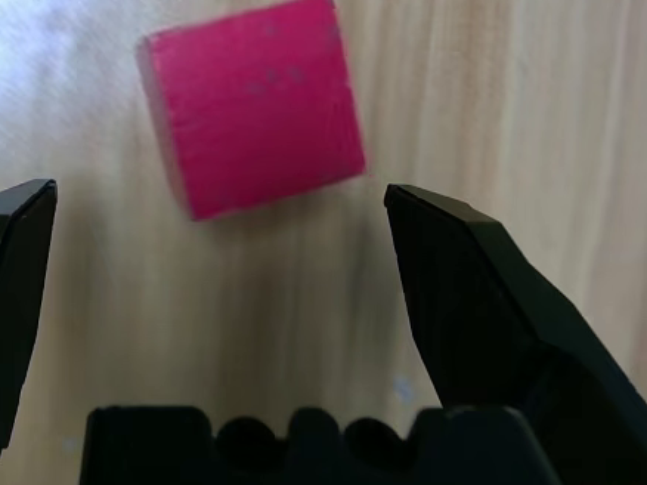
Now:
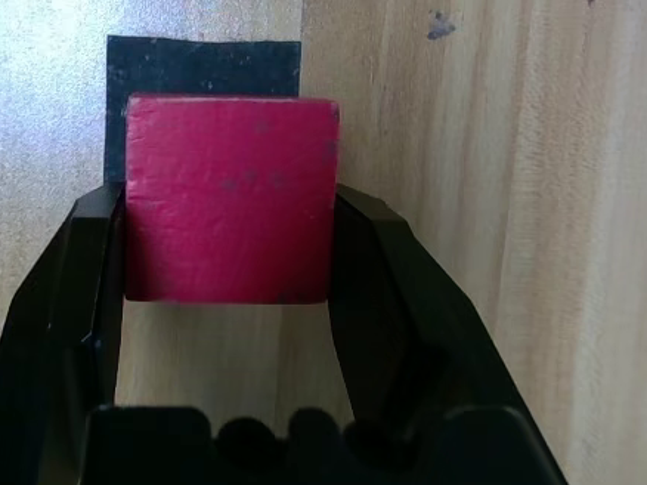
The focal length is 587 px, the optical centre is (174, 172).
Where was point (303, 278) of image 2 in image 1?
moved
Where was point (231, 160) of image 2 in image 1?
moved
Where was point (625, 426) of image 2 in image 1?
[552, 34]
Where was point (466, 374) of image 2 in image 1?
on the gripper
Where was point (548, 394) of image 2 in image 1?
[486, 0]
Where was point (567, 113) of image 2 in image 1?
out of view
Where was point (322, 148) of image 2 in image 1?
moved
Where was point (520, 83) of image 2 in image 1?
out of view
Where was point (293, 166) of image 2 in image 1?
moved
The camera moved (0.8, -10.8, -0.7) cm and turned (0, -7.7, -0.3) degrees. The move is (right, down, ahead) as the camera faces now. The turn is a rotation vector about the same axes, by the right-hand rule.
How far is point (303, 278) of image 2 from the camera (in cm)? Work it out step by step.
Same point in image 1: it moved, so can't triangulate
Depth ~ 11.1 cm
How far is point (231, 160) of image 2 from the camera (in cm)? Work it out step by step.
Same point in image 1: it moved, so can't triangulate
Depth ~ 10.8 cm
